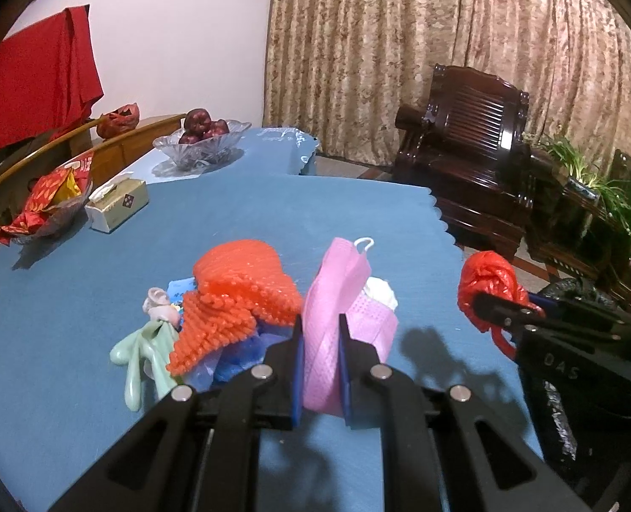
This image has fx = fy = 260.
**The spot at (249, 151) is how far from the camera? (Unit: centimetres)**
71.1 centimetres.

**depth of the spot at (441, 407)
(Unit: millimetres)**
62 millimetres.

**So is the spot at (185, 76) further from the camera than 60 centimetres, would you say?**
Yes.

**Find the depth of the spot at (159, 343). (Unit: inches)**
6.9 inches.

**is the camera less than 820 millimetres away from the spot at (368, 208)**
Yes.

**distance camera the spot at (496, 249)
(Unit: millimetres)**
1146 millimetres.

